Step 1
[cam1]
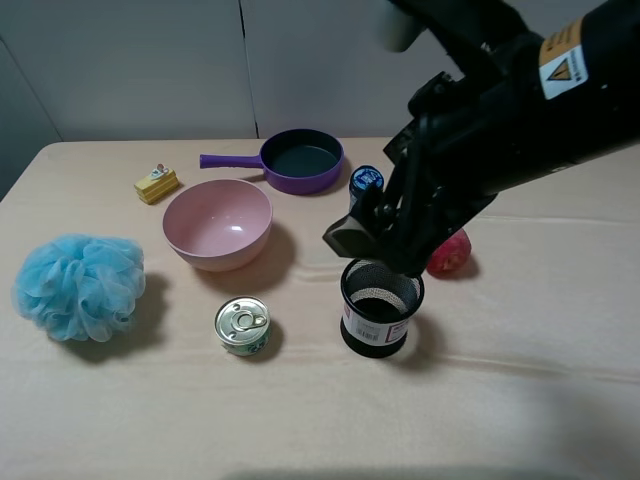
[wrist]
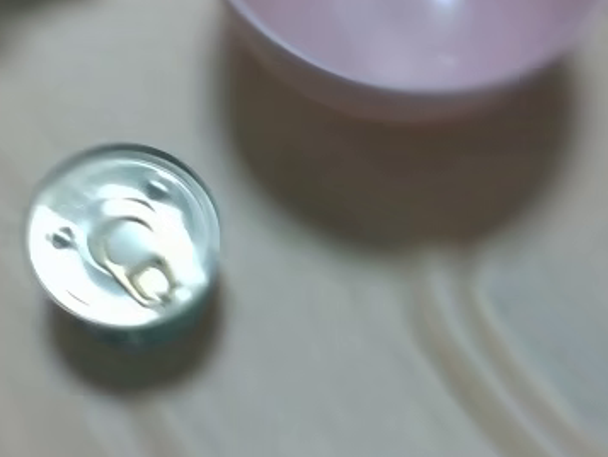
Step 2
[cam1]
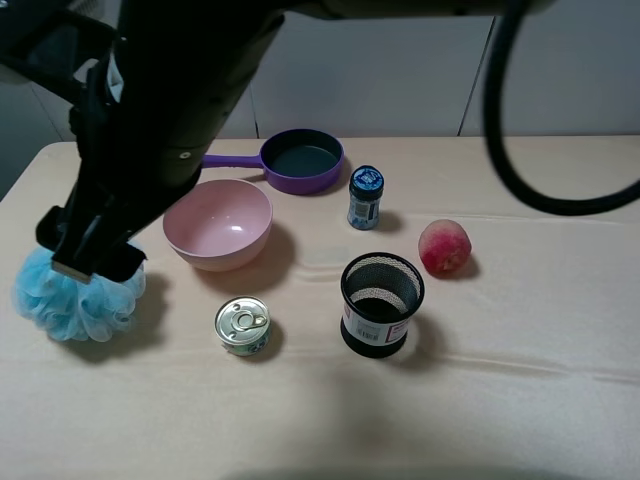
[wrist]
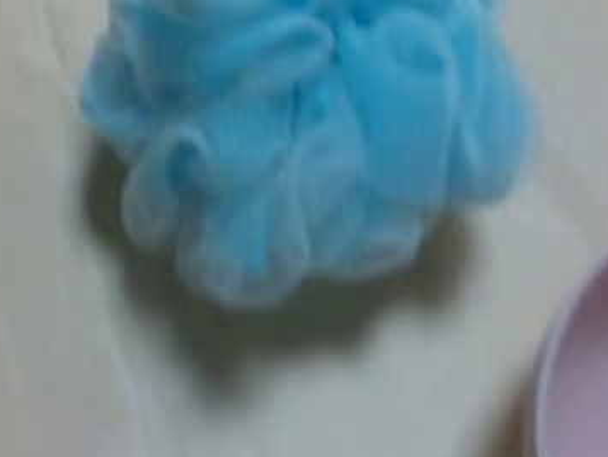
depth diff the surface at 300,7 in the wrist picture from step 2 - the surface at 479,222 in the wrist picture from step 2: -10.6 cm.
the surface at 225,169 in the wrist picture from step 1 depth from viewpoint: 40.1 cm.
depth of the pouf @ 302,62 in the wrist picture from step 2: 26.7 cm.
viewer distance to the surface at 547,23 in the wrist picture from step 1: 39.1 cm.
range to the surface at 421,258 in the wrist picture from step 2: 36.4 cm.
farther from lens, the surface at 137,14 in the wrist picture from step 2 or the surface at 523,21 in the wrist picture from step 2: The surface at 523,21 in the wrist picture from step 2.
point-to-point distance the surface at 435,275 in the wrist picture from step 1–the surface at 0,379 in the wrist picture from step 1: 16.3 cm.
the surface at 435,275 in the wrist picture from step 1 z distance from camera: 39.3 cm.
